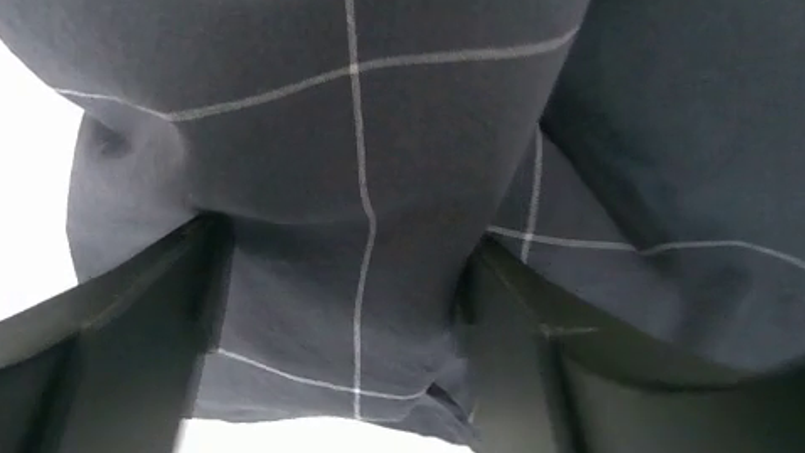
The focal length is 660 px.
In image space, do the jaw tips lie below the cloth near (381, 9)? Yes.
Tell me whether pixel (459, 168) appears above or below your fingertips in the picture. Above.
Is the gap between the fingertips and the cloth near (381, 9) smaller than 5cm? No.
